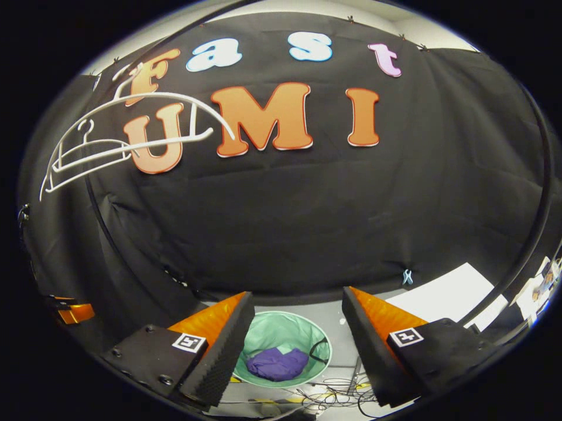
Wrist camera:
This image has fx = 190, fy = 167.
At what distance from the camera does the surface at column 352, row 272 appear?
98.6 cm
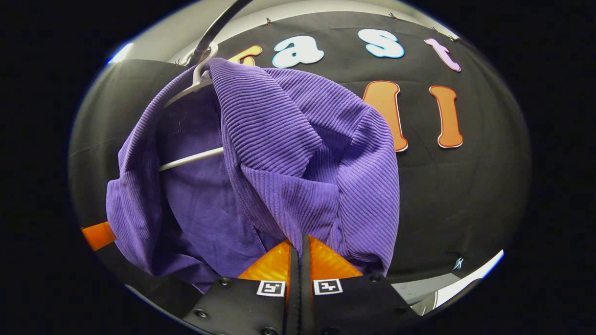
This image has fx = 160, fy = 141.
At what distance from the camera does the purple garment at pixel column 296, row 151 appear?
12.8 cm
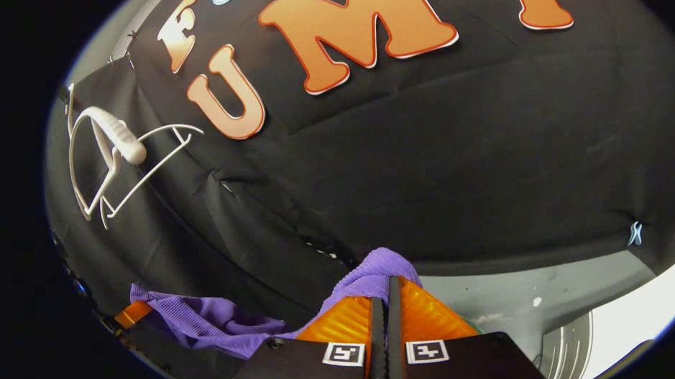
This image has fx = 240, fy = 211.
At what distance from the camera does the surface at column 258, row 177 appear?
83.9 cm
